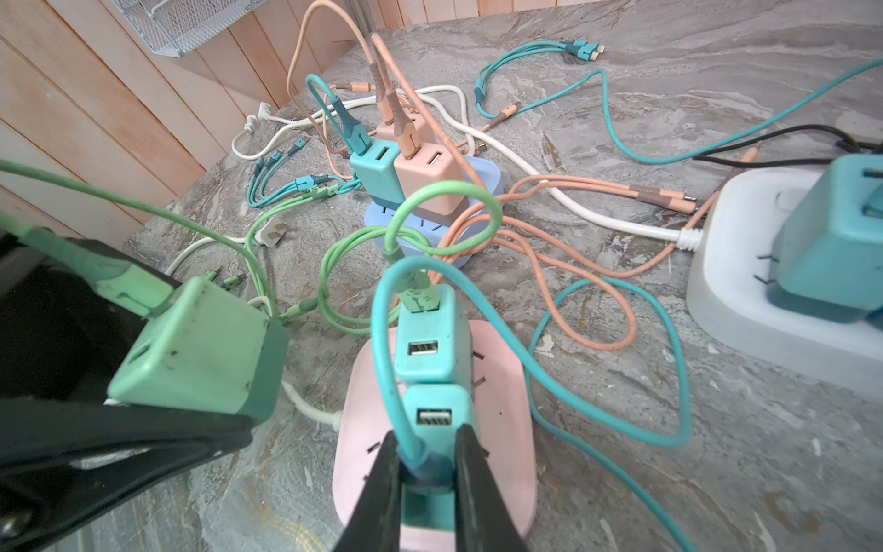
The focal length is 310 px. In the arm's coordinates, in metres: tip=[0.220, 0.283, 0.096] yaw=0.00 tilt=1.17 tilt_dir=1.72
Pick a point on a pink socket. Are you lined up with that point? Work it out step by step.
Pink socket: pixel (507, 430)
Where the gripper would land if lowered vertically: (416, 445)
Gap right in the image ~ 0.024 m
Gap up in the image ~ 0.013 m
Image right, in the arm's axes = (cos(yaw), sin(yaw)) = (cos(0.00), sin(0.00)) = (1.000, 0.000)
Image up, in the arm's axes = (-sin(yaw), cos(yaw)) = (0.000, 1.000)
Move = gap right * image right + gap up * image up = 0.024 * (1.000, 0.000) + 0.013 * (0.000, 1.000) = (0.024, 0.013) m
Goal = tip + move = (0.220, 0.283) + (0.024, 0.013) = (0.244, 0.296) m
Distance to move = sqrt(0.024**2 + 0.013**2) = 0.027 m
Lined up (within 0.02 m)? 0.027 >= 0.02, so no
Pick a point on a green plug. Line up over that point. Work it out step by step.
Green plug: pixel (192, 344)
Where the gripper would land if lowered vertically: (416, 445)
Gap right in the image ~ -0.066 m
Gap up in the image ~ 0.026 m
Image right, in the arm's axes = (cos(yaw), sin(yaw)) = (cos(0.00), sin(0.00)) = (1.000, 0.000)
Image up, in the arm's axes = (-sin(yaw), cos(yaw)) = (0.000, 1.000)
Move = gap right * image right + gap up * image up = -0.066 * (1.000, 0.000) + 0.026 * (0.000, 1.000) = (-0.066, 0.026) m
Goal = tip + move = (0.220, 0.283) + (-0.066, 0.026) = (0.154, 0.309) m
Distance to move = sqrt((-0.066)**2 + 0.026**2) = 0.071 m
Already lined up (within 0.02 m)? 0.071 >= 0.02, so no
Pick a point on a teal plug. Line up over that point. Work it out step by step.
Teal plug: pixel (432, 411)
Where the gripper would land if lowered vertically: (416, 445)
Gap right in the image ~ 0.002 m
Gap up in the image ~ 0.012 m
Image right, in the arm's axes = (cos(yaw), sin(yaw)) = (cos(0.00), sin(0.00)) = (1.000, 0.000)
Image up, in the arm's axes = (-sin(yaw), cos(yaw)) = (0.000, 1.000)
Move = gap right * image right + gap up * image up = 0.002 * (1.000, 0.000) + 0.012 * (0.000, 1.000) = (0.002, 0.012) m
Goal = tip + move = (0.220, 0.283) + (0.002, 0.012) = (0.222, 0.295) m
Distance to move = sqrt(0.002**2 + 0.012**2) = 0.012 m
Already lined up (within 0.02 m)? 0.012 < 0.02, so yes
